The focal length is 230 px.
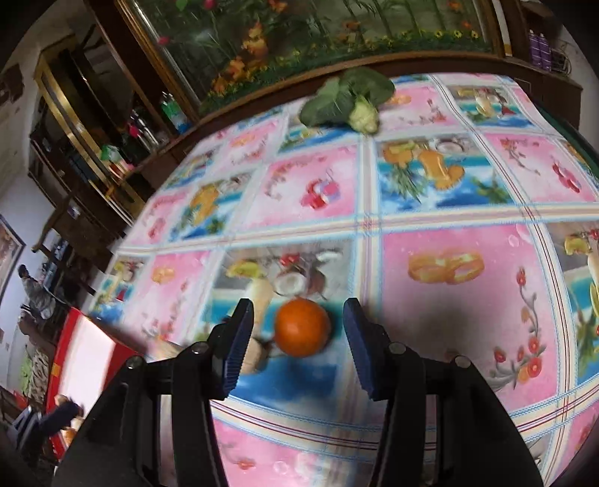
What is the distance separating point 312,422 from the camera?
0.332 feet

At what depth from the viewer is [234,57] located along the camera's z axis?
2.888 feet

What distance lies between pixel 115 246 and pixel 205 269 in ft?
12.51

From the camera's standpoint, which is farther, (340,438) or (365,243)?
(365,243)

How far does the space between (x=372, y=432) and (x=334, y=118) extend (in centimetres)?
33.4

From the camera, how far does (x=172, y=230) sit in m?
0.31

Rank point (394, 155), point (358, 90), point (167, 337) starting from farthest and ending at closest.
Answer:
point (358, 90) → point (394, 155) → point (167, 337)

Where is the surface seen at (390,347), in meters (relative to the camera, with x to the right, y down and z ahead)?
(0.035, 0.037, 0.075)

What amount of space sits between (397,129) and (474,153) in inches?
4.28

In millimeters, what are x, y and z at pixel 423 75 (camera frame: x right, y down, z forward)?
(232, -313, 284)

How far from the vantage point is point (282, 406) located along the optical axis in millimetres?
113

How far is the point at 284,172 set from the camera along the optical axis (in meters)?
0.27

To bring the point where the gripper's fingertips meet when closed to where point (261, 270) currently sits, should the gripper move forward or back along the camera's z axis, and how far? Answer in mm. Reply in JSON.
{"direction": "forward", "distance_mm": 58}

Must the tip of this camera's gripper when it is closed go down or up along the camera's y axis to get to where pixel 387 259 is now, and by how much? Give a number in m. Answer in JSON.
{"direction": "up", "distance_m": 0.028}

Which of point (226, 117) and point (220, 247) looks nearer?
point (220, 247)

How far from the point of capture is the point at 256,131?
41.0 centimetres

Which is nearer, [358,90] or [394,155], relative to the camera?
[394,155]

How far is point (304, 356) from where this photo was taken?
0.12 meters

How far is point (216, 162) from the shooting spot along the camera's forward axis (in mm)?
409

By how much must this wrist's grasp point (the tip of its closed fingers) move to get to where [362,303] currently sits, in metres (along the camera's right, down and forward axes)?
(0.040, -0.002, 0.007)

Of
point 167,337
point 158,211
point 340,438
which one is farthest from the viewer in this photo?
point 158,211

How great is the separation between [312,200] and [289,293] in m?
0.10

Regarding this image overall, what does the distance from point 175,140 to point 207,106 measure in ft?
0.94

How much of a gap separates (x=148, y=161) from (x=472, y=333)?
1725mm

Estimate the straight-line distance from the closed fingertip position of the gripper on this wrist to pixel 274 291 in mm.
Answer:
44

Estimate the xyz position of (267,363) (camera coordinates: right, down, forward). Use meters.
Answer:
(-0.019, 0.075, 0.135)

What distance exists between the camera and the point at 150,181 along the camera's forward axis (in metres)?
1.43
